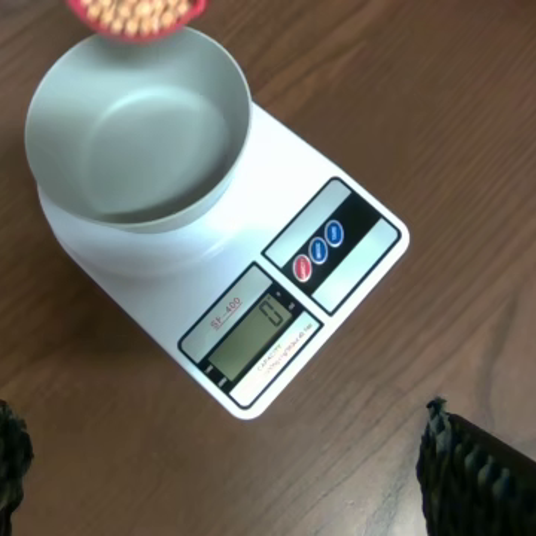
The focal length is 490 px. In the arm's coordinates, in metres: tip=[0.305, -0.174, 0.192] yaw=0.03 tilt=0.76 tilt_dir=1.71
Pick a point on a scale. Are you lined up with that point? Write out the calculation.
Scale: pixel (241, 285)
Where the gripper would land if lowered straight down: (260, 423)
Gap right in the image ~ -0.010 m
Gap up in the image ~ 0.077 m
Image right, in the arm's axes = (cos(yaw), sin(yaw)) = (cos(0.03), sin(0.03)) = (1.000, 0.030)
Image up, in the arm's axes = (-sin(yaw), cos(yaw)) = (-0.030, 1.000)
Move = gap right * image right + gap up * image up = -0.010 * (1.000, 0.030) + 0.077 * (-0.030, 1.000) = (-0.012, 0.077) m
Target = tip + move = (0.305, -0.174) + (-0.012, 0.077) = (0.293, -0.097) m
Length of the move = sqrt((-0.012)**2 + 0.077**2) = 0.078 m
Lined up (within 0.02 m)? 0.078 >= 0.02, so no
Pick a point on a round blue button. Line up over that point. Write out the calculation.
Round blue button: pixel (317, 246)
Where the gripper would land if lowered straight down: (260, 423)
Gap right in the image ~ 0.036 m
Gap up in the image ~ 0.101 m
Image right, in the arm's axes = (cos(yaw), sin(yaw)) = (cos(0.03), sin(0.03)) = (1.000, 0.030)
Image up, in the arm's axes = (-sin(yaw), cos(yaw)) = (-0.030, 1.000)
Move = gap right * image right + gap up * image up = 0.036 * (1.000, 0.030) + 0.101 * (-0.030, 1.000) = (0.033, 0.102) m
Target = tip + move = (0.305, -0.174) + (0.033, 0.102) = (0.338, -0.072) m
Length of the move = sqrt(0.033**2 + 0.102**2) = 0.107 m
Lined up before the move (within 0.02 m)? 0.107 >= 0.02, so no
